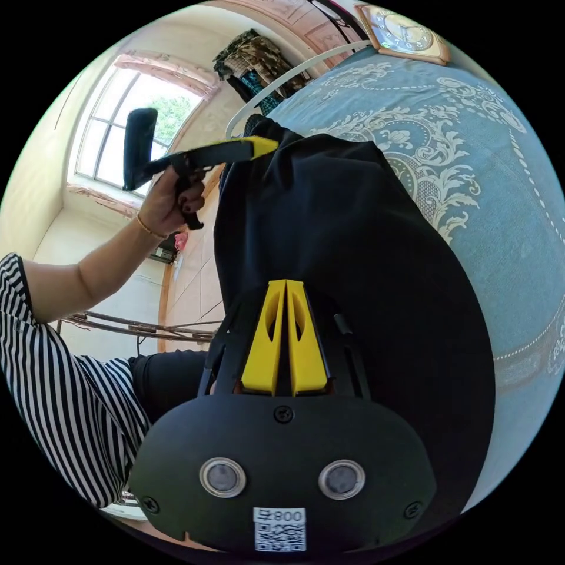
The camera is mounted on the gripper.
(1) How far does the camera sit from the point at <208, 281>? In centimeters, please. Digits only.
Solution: 164.0
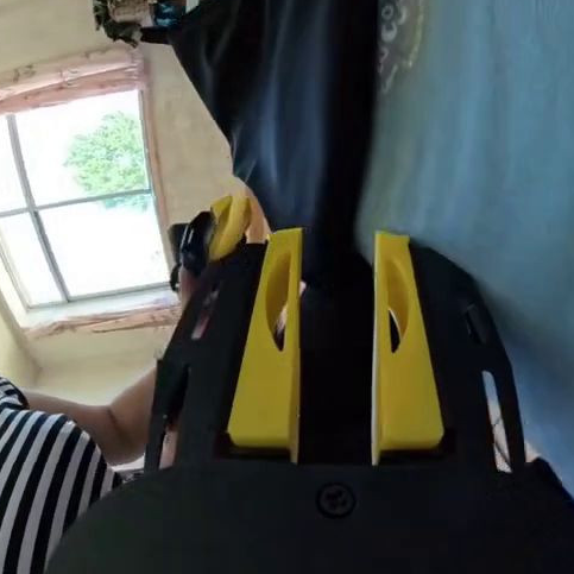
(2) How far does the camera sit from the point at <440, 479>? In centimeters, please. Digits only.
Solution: 4.8
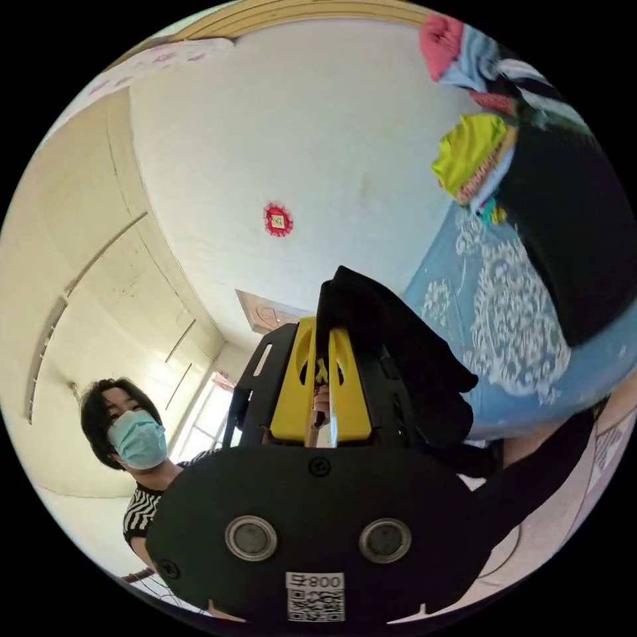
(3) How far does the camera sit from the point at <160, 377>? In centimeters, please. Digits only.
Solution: 228.8
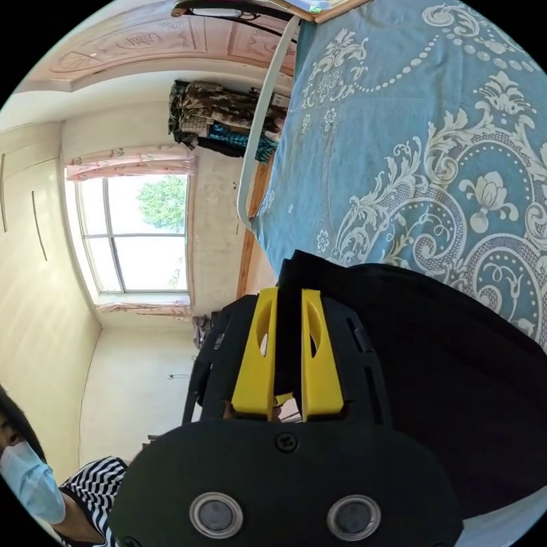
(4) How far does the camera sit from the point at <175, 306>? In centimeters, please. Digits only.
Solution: 336.5
